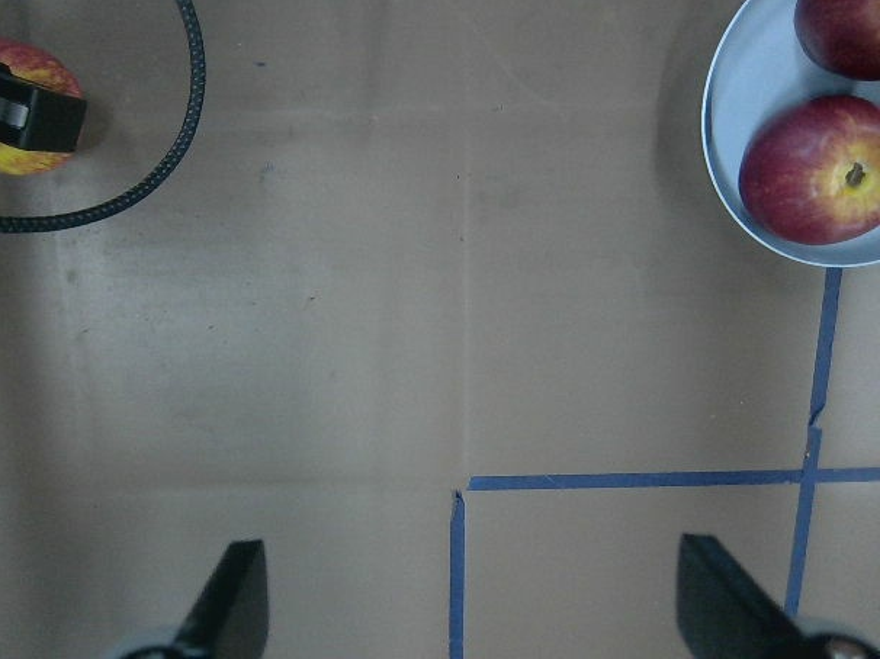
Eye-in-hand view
Work out how much the end effector should move sideways and vertically to point at the apple at <811, 164>. Measure in centimeters. Round it.
Right 19 centimetres and up 12 centimetres

Break down the path from the hand to the plate at <761, 71> into its three gripper-frame parts. Measure in centimeters. Round it.
Right 19 centimetres, up 18 centimetres and forward 24 centimetres

After going 40 centimetres forward, am I still short of the apple at <811, 164>? Reply YES or NO.
NO

